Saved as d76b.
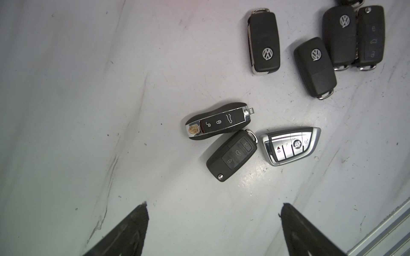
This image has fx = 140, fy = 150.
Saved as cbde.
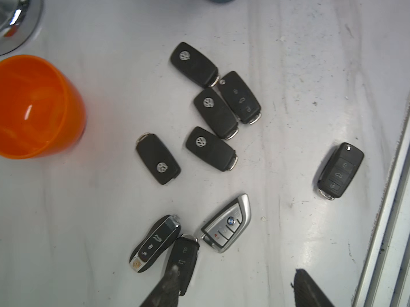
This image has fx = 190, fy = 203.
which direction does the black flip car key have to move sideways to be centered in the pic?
left
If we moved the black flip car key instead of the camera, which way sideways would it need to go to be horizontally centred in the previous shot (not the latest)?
left
